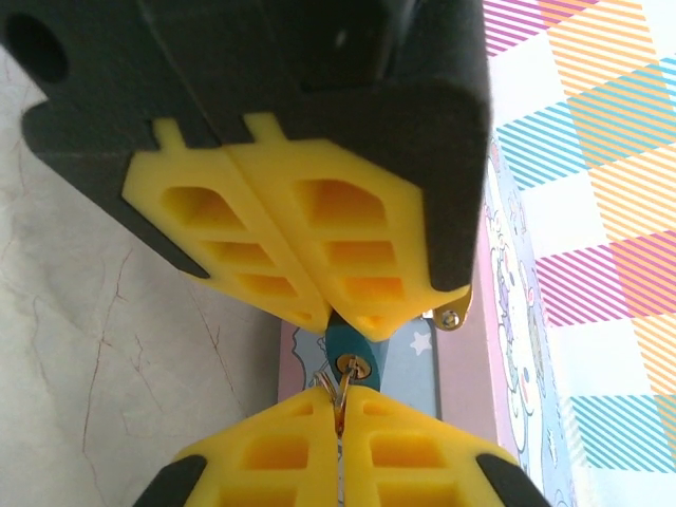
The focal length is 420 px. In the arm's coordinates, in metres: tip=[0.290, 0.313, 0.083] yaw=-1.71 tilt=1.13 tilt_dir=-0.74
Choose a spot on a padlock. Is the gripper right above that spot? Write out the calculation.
Padlock: at (344, 345)
Going straight down, the gripper lands at: (173, 415)
Gap right in the image ≈ -0.005 m (measured parallel to the ground, though from here the point appears right of the landing spot)
Gap up in the image ≈ 0.012 m
Image right, in the arm's axes = (cos(yaw), sin(yaw)) = (cos(-1.71), sin(-1.71)) = (-0.139, -0.990)
Image up, in the arm's axes = (-sin(yaw), cos(yaw)) = (0.990, -0.139)
Move = gap right × image right + gap up × image up = -0.005 × (-0.139, -0.990) + 0.012 × (0.990, -0.139) = (0.013, 0.003) m
Goal = tip + move = (0.290, 0.313) + (0.013, 0.003) = (0.303, 0.316) m
Distance to move = √(0.013² + 0.003²) = 0.013 m
Lined up (within 0.02 m)? 0.013 < 0.02, so yes
